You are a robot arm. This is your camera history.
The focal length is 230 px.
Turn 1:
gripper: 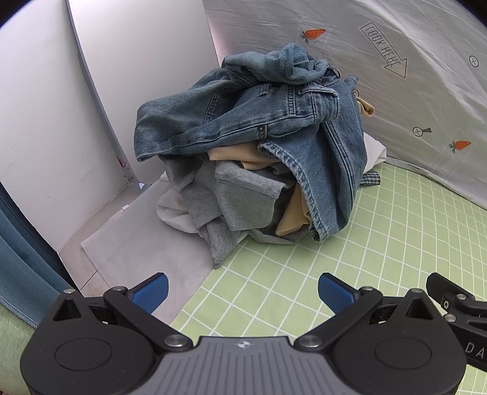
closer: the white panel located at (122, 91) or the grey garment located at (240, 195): the grey garment
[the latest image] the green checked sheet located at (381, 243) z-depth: 39.5 centimeters
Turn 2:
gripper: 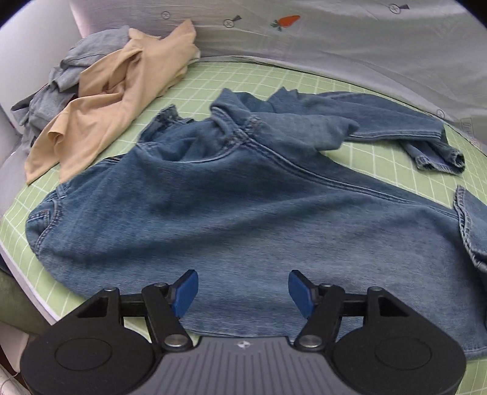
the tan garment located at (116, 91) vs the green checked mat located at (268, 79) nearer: the tan garment
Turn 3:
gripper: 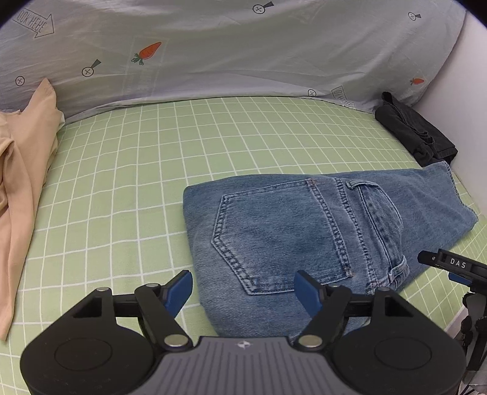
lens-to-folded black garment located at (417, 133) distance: 48.9 centimeters
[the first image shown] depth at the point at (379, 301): 7.8 centimeters
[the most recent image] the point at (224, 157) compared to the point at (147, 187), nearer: the point at (147, 187)
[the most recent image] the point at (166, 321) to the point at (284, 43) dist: 61.4 centimeters
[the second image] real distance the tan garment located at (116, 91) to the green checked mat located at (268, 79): 31.8 centimeters
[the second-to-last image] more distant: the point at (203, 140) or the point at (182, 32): the point at (182, 32)
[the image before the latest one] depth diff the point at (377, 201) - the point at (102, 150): -8.6 centimeters
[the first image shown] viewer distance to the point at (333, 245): 40.5 centimeters
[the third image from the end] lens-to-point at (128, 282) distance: 38.6 centimeters
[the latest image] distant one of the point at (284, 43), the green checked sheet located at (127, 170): the point at (284, 43)
